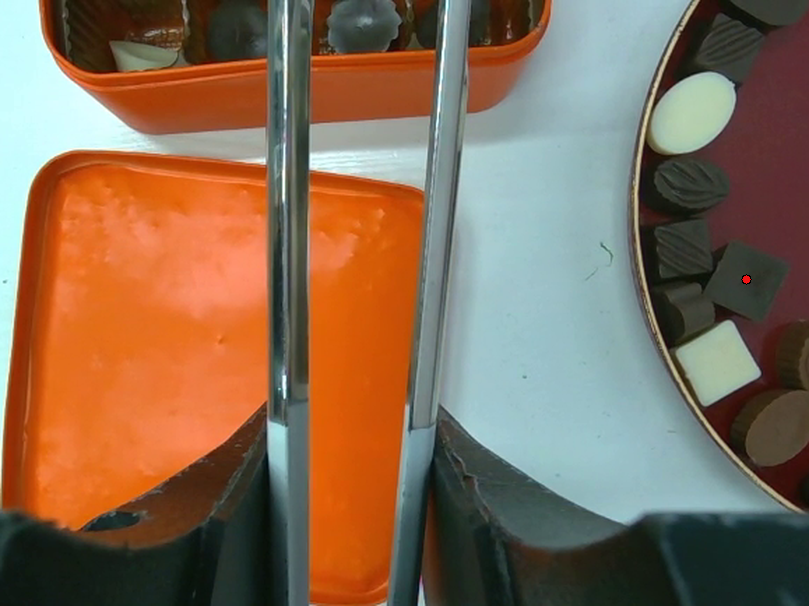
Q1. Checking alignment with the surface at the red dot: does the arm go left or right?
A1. Right.

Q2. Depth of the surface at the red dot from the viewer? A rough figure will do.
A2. 25 centimeters.

